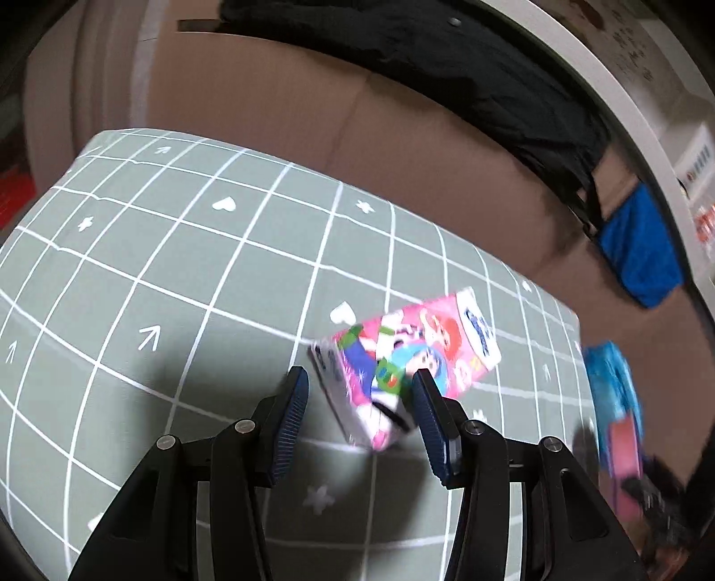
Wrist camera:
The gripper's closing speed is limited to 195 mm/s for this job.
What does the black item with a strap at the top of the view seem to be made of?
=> It seems to be made of fabric.
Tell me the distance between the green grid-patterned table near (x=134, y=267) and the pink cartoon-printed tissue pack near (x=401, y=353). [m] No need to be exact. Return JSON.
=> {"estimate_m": 0.15}
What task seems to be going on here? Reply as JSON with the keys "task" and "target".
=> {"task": "picking up or placing an object", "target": "small printed packet"}
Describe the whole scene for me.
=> Two black gripper fingers reach over a grey-green surface marked with white grid lines, hearts, stars and arrows. A small colorful packet with cartoon figures sits between the fingertips. Behind the surface are a brown background, a black fabric item and some blurry blue objects.
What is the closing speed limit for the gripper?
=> The closing speed limit is 195 mm/s.
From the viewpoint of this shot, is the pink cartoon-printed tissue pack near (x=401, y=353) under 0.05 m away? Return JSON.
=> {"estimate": false}
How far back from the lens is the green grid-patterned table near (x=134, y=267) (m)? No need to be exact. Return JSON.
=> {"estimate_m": 0.11}
